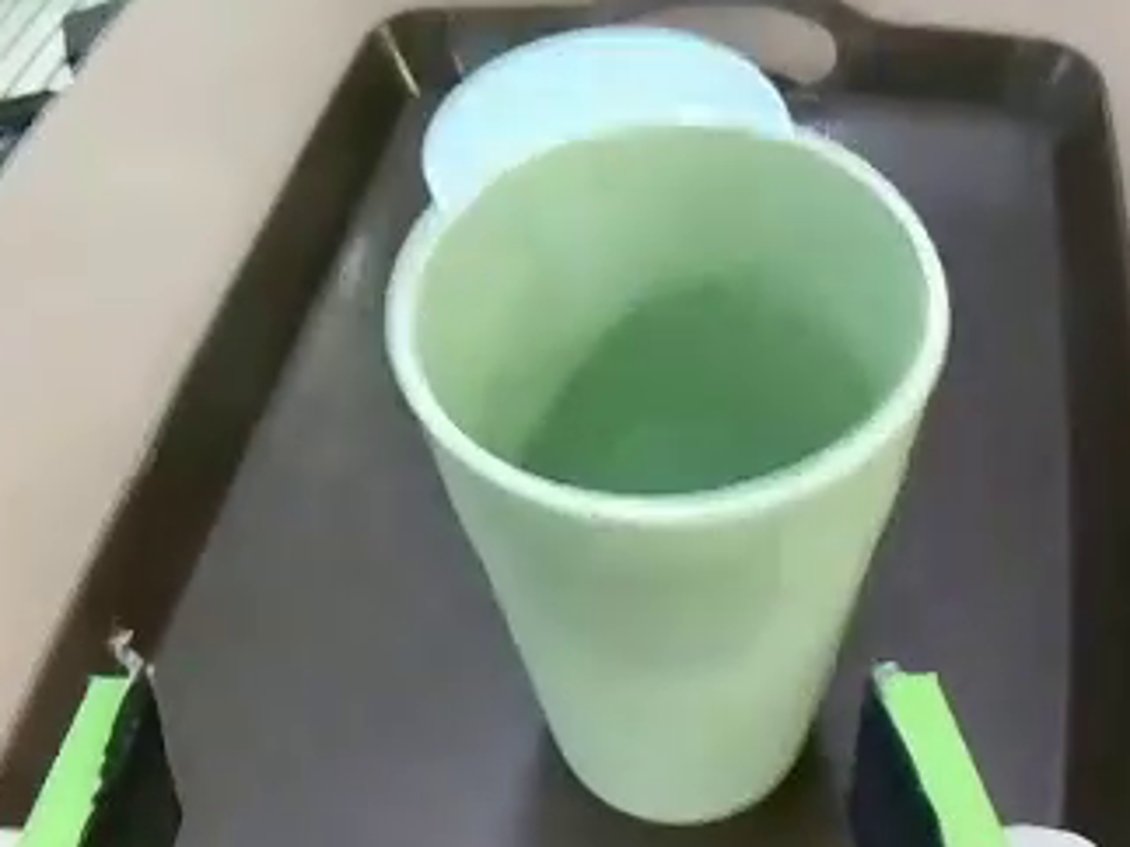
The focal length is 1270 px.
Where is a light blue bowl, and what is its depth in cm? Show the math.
Location: (585, 82)
Endpoints: (427, 139), (755, 66)
Apparent size = √((755 − 427)² + (139 − 66)²) = 336 px
Actual size ≈ 10.9 cm
Distance = focal length × actual size / apparent size = 1270 × 10.9 / 336 = 41.2 cm
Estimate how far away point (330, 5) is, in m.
0.569
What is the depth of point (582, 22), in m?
0.493
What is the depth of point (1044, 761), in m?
0.287
